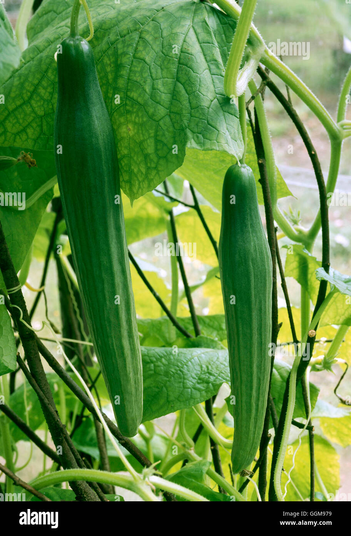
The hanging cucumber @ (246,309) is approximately 4.3 centimeters in width.
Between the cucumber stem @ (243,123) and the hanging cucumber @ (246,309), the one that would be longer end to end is the hanging cucumber.
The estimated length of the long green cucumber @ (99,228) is 35.9 centimeters.
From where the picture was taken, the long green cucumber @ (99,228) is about 67.6 centimeters away.
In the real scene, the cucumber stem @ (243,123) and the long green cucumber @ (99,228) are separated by 18.1 centimeters, point to point.
